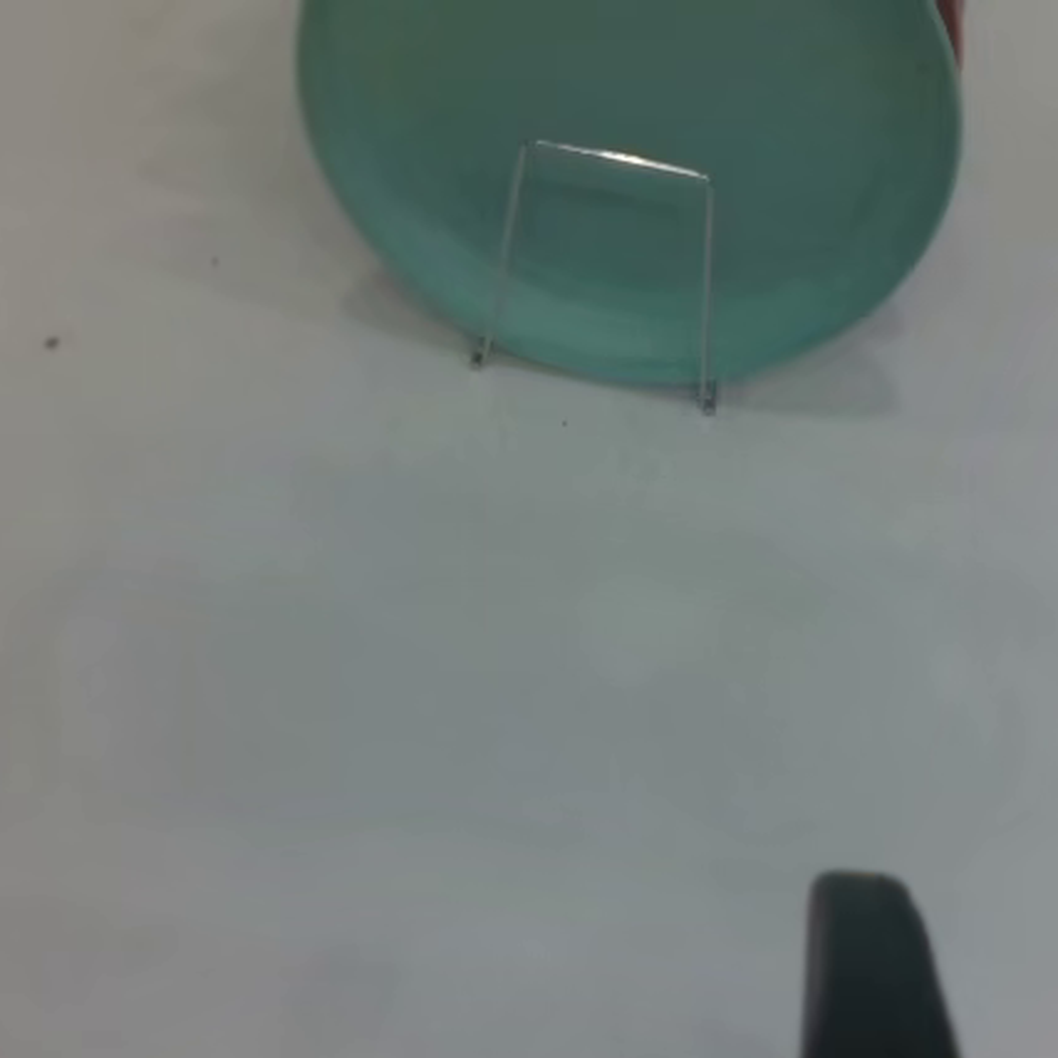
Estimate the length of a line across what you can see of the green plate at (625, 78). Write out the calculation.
Actual size ≈ 20.3 cm
Opposite edges: (343, 205), (947, 205)
Size in the image = 947 - 343 = 604 px
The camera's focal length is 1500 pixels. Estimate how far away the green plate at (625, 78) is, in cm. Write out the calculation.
Distance from the camera = focal length * actual size / size in the image = 1500 * 20.3 / 604 = 50.4 cm
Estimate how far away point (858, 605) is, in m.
0.502
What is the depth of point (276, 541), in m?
0.500
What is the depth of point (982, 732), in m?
0.481
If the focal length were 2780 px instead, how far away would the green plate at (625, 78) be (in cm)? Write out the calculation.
Distance from the camera = focal length * actual size / size in the image = 2780 * 20.3 / 604 = 93.4 cm
